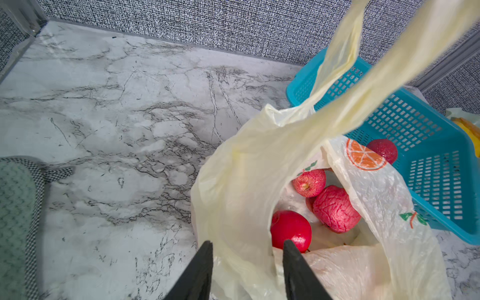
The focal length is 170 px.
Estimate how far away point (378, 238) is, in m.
0.20
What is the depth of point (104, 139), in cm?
26.9
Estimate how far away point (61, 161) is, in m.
0.24
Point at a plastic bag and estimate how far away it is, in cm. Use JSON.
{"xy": [399, 259], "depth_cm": 19.2}
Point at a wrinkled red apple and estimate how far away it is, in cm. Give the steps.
Pixel: (309, 183)
Edges: (294, 188), (325, 180)
Span in the image = √((325 − 294)² + (188 − 180)²) = 32 px
True span ≈ 4.8 cm
Distance = focal length × true span ÷ span in the image = 170 × 4.8 ÷ 32 = 25.5 cm
